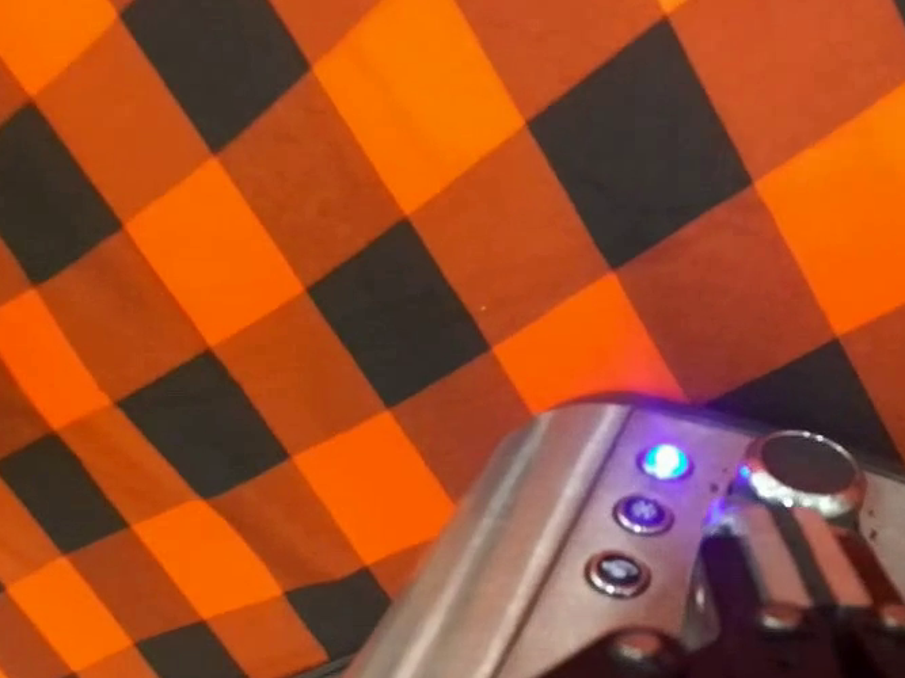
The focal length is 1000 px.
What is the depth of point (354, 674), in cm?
19.0
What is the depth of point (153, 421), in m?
0.310
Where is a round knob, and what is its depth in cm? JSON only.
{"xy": [799, 472], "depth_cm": 20.1}
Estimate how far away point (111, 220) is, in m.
0.279
